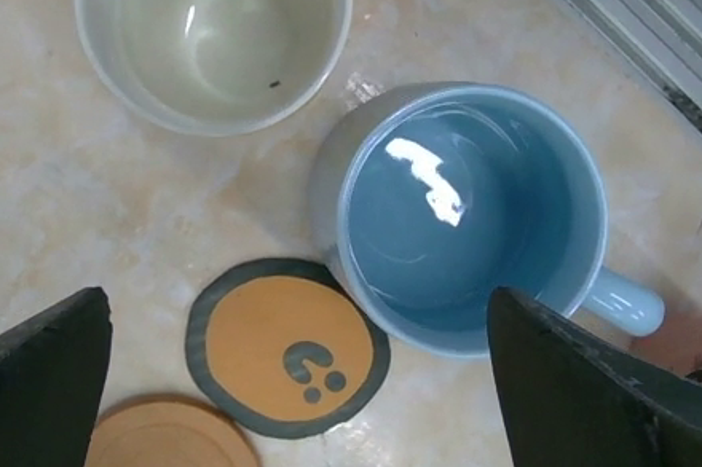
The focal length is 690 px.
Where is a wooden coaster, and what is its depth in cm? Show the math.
Location: (284, 346)
Endpoints: (219, 278), (343, 419)
Apparent span = √((343 - 219)² + (419 - 278)²) = 188 px
True span ≈ 8.6 cm
Distance = focal length × true span / apparent span = 690 × 8.6 / 188 = 31.6 cm
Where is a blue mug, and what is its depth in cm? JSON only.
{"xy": [453, 190], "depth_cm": 30.6}
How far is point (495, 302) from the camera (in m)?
0.142
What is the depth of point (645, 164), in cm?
31.2
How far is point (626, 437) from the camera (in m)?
0.084
